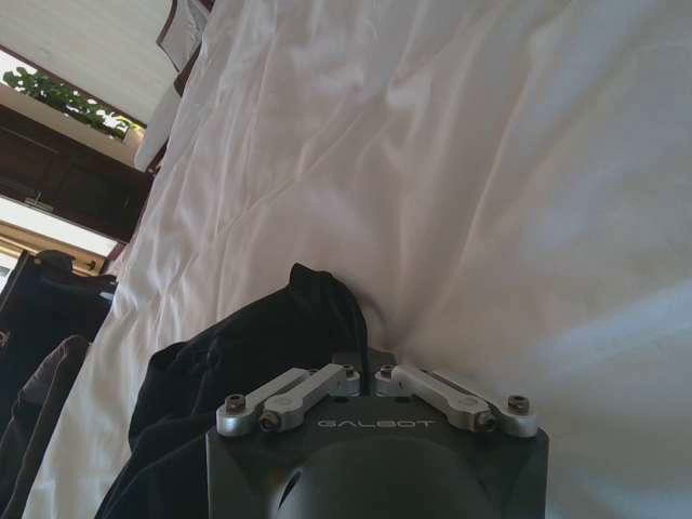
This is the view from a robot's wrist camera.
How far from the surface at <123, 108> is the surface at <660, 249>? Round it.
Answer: approximately 4.5 m
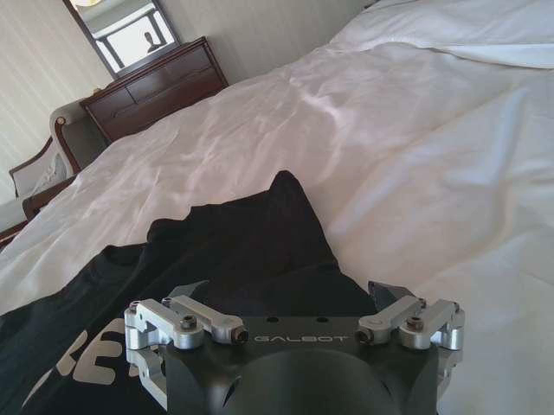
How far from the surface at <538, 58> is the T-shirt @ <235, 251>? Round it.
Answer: approximately 0.4 m
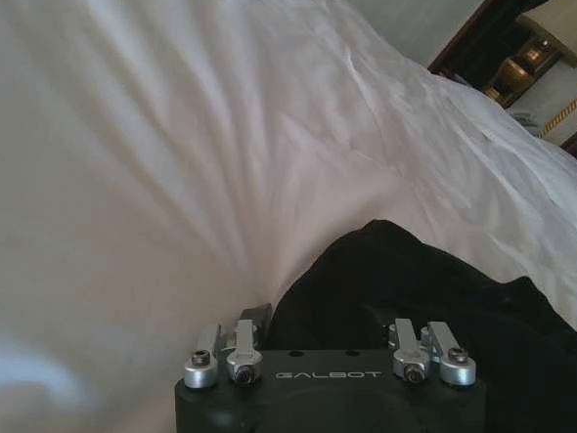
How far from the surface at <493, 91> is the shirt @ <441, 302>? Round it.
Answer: approximately 2.5 m
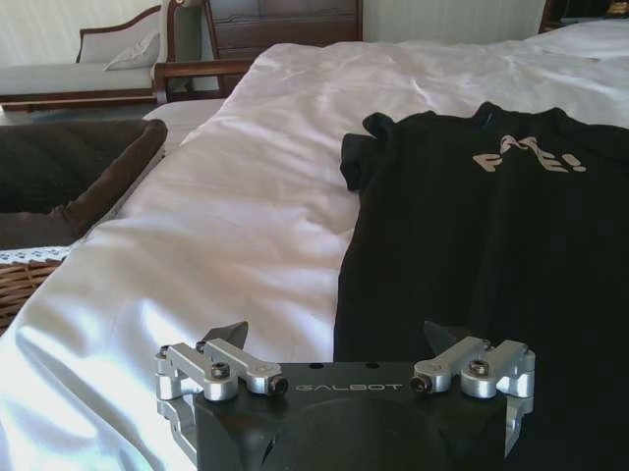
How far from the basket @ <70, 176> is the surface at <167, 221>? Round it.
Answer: approximately 0.4 m
